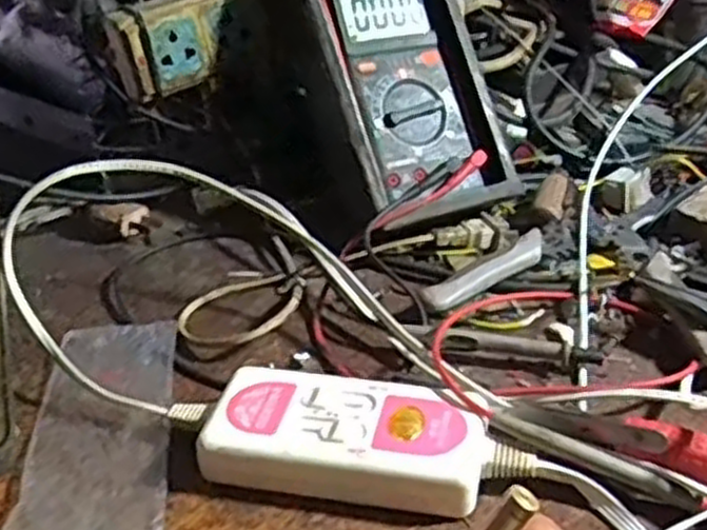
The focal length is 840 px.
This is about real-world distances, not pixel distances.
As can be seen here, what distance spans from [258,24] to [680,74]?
0.369 meters

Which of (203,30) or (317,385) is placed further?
(203,30)

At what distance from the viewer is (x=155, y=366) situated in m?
0.444

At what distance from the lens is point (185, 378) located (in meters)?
0.439

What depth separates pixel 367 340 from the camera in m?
0.462

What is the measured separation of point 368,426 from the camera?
0.371m

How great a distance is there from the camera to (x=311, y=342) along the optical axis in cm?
45.9

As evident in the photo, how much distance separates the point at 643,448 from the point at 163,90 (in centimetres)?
36.8

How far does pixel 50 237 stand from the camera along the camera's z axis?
1.895 feet

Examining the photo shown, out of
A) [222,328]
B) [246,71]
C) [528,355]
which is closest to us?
[528,355]

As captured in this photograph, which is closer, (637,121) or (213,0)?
(213,0)

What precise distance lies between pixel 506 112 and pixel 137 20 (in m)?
0.263

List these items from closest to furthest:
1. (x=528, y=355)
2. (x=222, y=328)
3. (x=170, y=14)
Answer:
1. (x=528, y=355)
2. (x=222, y=328)
3. (x=170, y=14)

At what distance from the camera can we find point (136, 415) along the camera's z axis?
413mm

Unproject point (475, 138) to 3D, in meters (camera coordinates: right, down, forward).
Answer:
(0.081, -0.083, 0.556)

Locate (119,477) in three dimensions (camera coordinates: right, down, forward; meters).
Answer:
(-0.104, 0.095, 0.379)

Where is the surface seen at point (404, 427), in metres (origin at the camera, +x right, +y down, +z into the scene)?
(0.022, 0.071, 0.369)

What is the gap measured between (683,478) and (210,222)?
1.151ft

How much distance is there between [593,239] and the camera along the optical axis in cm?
51.8

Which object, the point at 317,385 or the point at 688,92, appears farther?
the point at 688,92

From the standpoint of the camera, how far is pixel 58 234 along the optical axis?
0.582 m

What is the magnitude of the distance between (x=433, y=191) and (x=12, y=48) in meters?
0.675

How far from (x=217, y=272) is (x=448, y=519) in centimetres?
23.7
